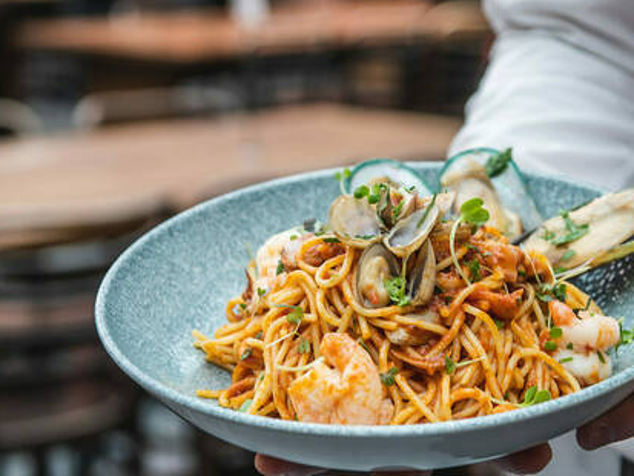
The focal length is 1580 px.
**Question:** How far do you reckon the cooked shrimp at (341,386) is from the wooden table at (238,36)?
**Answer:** 3165 mm.

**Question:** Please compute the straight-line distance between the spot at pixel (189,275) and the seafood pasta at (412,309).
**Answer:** 109 mm.

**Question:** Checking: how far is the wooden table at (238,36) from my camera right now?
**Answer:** 3722 mm.

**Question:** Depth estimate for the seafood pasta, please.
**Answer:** 702 mm.

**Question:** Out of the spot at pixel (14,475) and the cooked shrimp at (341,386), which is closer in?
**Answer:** The cooked shrimp at (341,386).

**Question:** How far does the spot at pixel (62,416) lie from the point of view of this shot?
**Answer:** 1592 mm.

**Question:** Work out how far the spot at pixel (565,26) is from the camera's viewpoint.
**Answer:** 842 mm.

